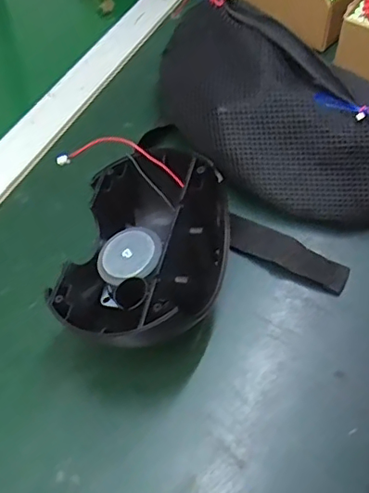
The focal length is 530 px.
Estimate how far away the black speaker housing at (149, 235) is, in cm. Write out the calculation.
Opposite edges: (136, 152), (136, 348)
Actual size: about 12.7 cm
Apparent size = 348 - 152 = 196 px
Distance from the camera = focal length * actual size / apparent size = 530 * 12.7 / 196 = 34.3 cm
